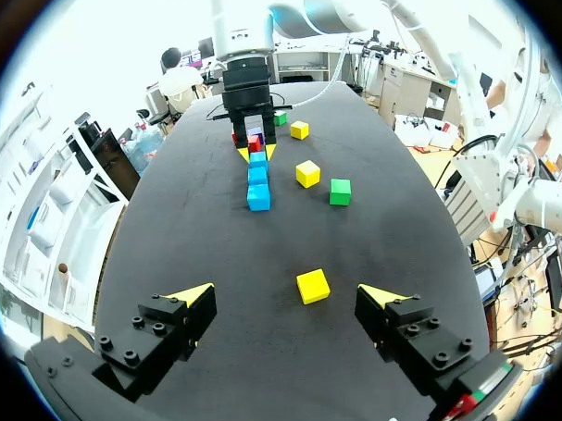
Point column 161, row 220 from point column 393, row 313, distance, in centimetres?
37.7 centimetres.
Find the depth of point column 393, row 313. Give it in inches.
2.4 inches.
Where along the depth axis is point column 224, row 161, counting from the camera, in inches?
15.9 inches.
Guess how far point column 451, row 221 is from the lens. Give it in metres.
0.255 metres.
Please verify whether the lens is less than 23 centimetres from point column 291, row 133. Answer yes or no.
No.
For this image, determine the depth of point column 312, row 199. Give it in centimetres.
31.5 centimetres.
